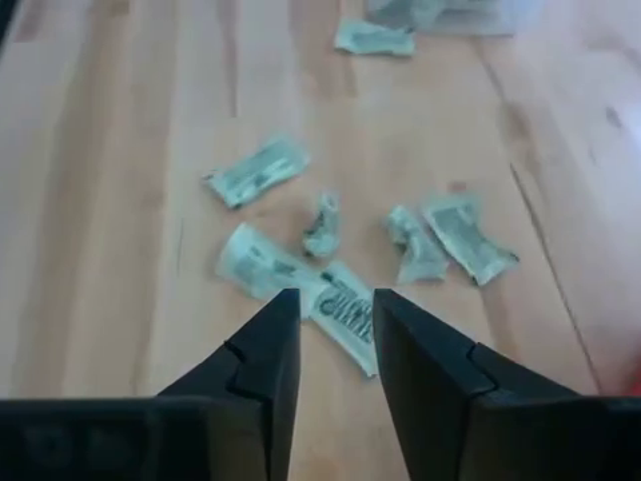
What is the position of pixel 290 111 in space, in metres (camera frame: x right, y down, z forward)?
(-0.021, -0.090, 0.302)

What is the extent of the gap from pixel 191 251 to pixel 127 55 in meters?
0.188

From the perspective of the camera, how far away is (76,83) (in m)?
0.316

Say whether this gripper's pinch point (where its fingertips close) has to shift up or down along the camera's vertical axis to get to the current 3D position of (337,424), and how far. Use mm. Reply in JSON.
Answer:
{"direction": "down", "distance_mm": 68}

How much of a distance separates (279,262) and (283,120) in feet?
0.360

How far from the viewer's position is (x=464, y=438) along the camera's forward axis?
0.213 ft

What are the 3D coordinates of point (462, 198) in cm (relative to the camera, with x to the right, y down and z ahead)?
(8.6, -2.5, 26.7)

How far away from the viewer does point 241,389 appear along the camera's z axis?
2.37 inches

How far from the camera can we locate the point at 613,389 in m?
0.215

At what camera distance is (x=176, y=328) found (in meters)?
0.226

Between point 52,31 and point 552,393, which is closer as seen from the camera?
point 552,393

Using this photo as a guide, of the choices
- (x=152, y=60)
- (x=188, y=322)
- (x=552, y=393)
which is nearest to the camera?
(x=552, y=393)

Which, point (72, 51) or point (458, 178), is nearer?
point (458, 178)

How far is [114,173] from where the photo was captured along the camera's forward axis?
0.901ft

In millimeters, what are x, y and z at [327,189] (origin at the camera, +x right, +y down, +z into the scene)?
(4, -32, 271)

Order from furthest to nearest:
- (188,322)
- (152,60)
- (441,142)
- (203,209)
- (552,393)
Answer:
1. (152,60)
2. (441,142)
3. (203,209)
4. (188,322)
5. (552,393)

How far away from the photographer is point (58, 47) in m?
0.335

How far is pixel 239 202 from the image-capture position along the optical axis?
0.261 meters

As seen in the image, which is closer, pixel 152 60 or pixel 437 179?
pixel 437 179

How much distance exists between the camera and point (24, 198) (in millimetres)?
265

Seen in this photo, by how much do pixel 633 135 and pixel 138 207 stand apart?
32.6 centimetres

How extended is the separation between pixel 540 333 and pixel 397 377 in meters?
0.167

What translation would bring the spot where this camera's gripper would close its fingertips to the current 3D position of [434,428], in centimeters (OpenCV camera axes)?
(1.3, 1.4, -3.5)

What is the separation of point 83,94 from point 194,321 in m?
0.201

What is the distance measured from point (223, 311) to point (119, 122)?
0.533 feet

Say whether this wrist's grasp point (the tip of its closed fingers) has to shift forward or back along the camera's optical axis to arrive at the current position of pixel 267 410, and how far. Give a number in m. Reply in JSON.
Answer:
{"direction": "back", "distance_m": 0.054}

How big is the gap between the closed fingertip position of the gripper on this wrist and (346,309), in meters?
0.122
